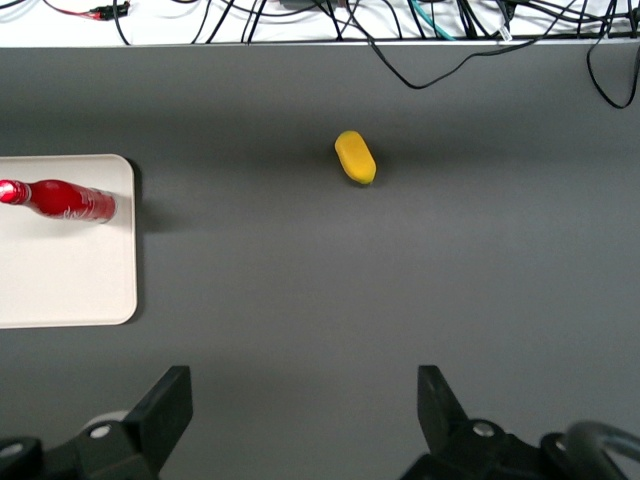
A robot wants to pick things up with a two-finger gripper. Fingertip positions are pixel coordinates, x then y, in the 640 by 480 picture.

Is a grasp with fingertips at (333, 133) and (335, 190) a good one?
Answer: No

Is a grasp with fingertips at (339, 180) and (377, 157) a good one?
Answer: Yes

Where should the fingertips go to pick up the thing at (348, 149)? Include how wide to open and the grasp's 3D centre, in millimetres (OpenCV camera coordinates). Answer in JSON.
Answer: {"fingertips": [[331, 167], [375, 152]], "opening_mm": 73, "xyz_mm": [45, -126, 603]}

